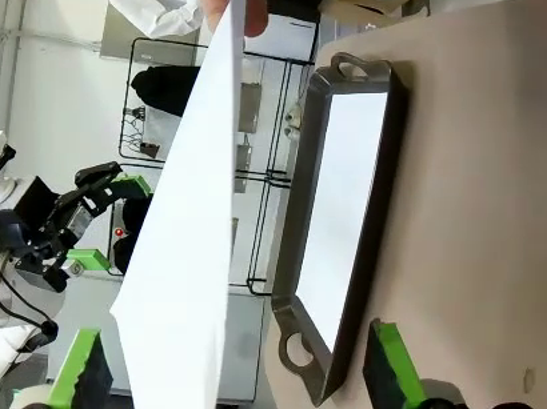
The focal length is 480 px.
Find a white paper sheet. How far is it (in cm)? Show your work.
Location: (355, 121)
Opposite edges: (317, 328), (360, 93)
Apparent size = sqrt((360 - 317)**2 + (328 - 93)**2) = 239 px
Physical size ~ 30.7 cm
Depth = focal length * physical size / apparent size = 480 * 30.7 / 239 = 61.7 cm
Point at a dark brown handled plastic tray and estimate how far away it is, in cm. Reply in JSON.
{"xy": [331, 77], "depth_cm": 65.8}
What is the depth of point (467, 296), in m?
0.320
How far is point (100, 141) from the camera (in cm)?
435.8
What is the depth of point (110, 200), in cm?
49.2
